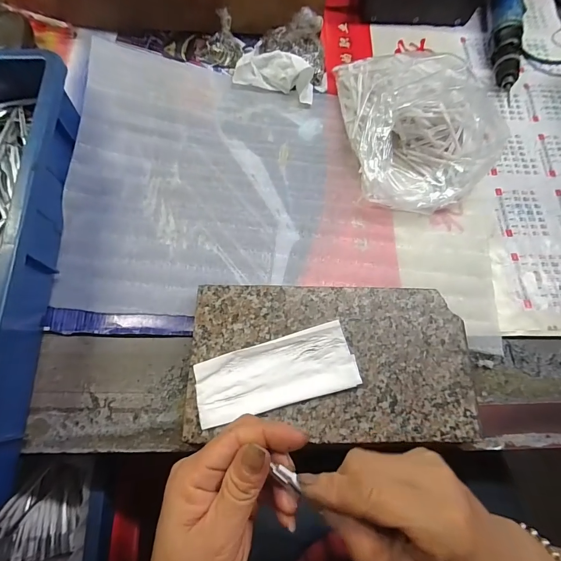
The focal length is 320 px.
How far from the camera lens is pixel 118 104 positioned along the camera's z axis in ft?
1.23

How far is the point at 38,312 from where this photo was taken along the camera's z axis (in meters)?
0.30

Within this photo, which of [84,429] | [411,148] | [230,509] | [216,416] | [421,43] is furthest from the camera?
[421,43]

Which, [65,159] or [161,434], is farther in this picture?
[65,159]

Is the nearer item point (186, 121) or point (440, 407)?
point (440, 407)

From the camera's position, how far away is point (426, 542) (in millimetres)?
154

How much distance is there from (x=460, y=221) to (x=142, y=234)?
1.161 ft

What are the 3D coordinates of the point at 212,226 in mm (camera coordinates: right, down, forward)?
(-75, -59, 354)

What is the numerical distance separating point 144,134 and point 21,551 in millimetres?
494

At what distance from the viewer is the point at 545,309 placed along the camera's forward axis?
33.6 cm

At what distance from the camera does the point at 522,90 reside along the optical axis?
43.6 centimetres

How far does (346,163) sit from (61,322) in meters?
0.35

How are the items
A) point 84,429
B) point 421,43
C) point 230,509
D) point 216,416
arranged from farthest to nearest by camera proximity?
point 421,43
point 84,429
point 216,416
point 230,509

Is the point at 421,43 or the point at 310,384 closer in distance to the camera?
the point at 310,384

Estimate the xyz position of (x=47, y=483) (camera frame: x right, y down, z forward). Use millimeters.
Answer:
(-283, 247, 394)

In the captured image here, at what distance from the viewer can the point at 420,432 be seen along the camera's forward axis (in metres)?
0.26

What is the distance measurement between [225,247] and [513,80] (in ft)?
1.39

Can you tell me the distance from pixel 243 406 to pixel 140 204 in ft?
0.81

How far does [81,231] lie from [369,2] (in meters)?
0.51

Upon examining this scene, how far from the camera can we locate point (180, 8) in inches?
16.49

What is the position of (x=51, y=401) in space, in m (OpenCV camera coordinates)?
(-0.210, 0.110, 0.296)

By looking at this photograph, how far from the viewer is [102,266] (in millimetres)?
337

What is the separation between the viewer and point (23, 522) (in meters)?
0.37
